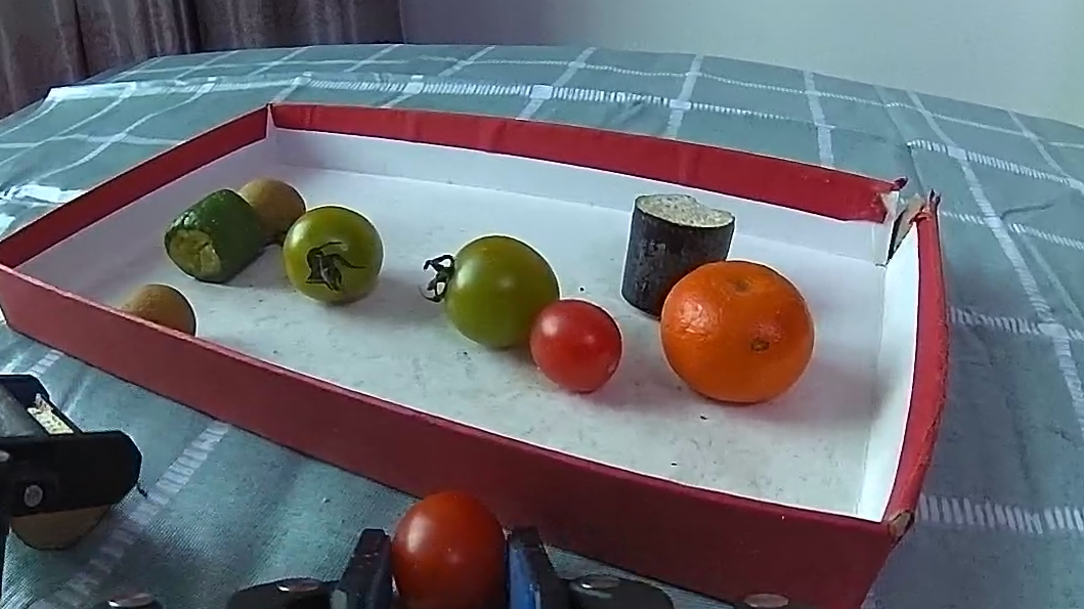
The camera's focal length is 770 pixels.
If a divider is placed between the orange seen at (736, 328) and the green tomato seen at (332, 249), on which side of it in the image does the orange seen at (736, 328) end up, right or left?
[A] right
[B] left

[A]

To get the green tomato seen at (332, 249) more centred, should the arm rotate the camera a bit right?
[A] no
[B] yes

[A]

